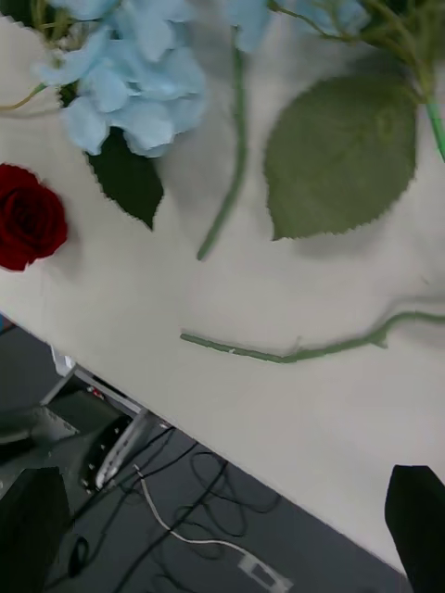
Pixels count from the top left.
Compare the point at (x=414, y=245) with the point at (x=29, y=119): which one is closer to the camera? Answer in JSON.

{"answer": "point at (x=414, y=245)"}

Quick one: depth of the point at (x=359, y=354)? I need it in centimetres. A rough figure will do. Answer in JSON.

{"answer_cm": 26}

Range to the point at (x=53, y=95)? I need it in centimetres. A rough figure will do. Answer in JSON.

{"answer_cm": 30}

